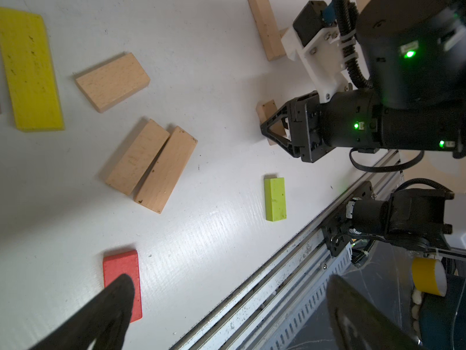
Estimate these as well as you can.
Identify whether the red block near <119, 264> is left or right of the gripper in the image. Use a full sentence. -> Compared with the jaws, the red block near <119, 264> is off to the left.
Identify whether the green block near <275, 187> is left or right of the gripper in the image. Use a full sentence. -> Compared with the jaws, the green block near <275, 187> is off to the right.
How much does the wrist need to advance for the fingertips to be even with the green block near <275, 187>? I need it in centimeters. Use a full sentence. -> Counting only the direction the gripper points, the green block near <275, 187> is ahead of the jaw tips by 18.6 cm.
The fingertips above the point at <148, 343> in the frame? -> Yes.
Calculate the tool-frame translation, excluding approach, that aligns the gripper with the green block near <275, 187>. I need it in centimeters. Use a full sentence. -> To center the green block near <275, 187> on the tool axis, the gripper moves 6.7 cm to the right and 5.8 cm down.
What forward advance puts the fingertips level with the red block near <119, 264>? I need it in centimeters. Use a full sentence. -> In the gripper's forward direction, the gap from the tips to the red block near <119, 264> measures 6.4 cm.
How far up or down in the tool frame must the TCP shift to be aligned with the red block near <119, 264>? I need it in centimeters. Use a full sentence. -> The up/down offset of the red block near <119, 264> from the tool axis, in the gripper frame, is 6.4 cm down.
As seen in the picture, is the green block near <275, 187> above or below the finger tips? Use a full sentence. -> In the picture, the green block near <275, 187> is above the finger tips.
